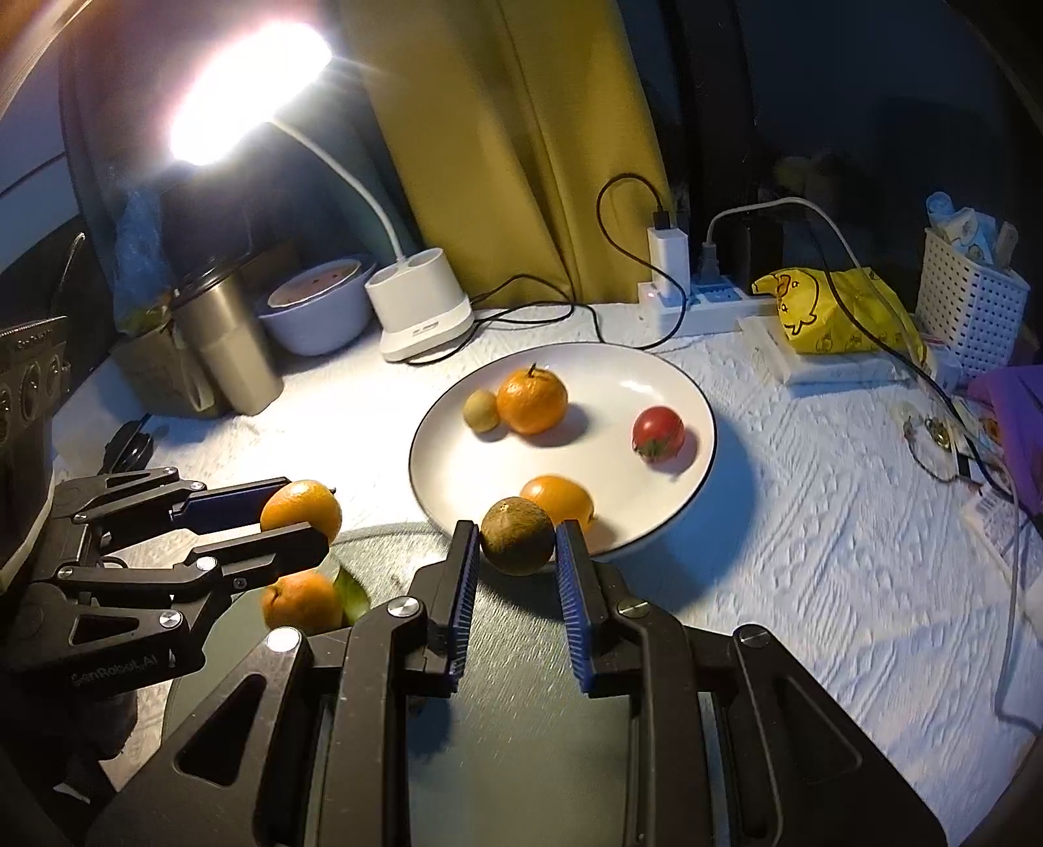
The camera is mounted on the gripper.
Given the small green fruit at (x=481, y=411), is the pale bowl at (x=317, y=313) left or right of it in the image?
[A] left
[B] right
[A] left
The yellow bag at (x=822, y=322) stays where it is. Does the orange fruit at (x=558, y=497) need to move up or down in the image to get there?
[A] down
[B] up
[B] up
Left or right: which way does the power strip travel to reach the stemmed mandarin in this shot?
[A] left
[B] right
[A] left
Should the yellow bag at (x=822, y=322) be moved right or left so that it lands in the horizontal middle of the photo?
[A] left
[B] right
[A] left
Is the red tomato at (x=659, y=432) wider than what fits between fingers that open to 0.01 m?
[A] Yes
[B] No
[A] Yes
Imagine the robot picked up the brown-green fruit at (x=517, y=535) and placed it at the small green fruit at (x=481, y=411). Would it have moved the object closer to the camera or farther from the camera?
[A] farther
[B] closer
[A] farther
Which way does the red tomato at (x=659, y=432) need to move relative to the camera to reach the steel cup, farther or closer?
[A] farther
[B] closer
[A] farther
